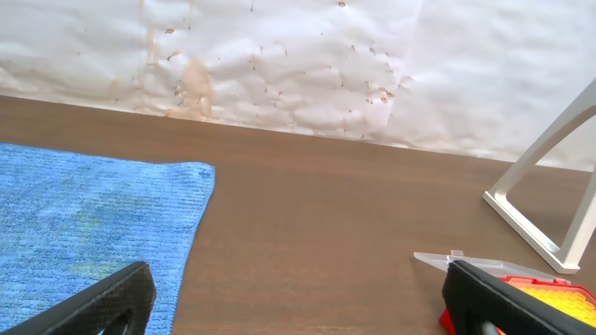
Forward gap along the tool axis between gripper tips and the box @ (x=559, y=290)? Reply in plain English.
For the fingertips to be even with the box @ (x=559, y=290), the arm must advance 138mm.
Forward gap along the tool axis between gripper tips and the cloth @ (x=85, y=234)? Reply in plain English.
For the fingertips to be even with the cloth @ (x=85, y=234), the arm must advance 161mm.
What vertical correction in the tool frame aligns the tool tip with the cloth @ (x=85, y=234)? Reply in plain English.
The up/down move of the end effector in its own frame that lines it up with the cloth @ (x=85, y=234) is 124mm down.
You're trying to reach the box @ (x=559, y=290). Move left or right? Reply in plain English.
The box @ (x=559, y=290) is positioned to the gripper's right.
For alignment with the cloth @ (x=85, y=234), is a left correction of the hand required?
yep
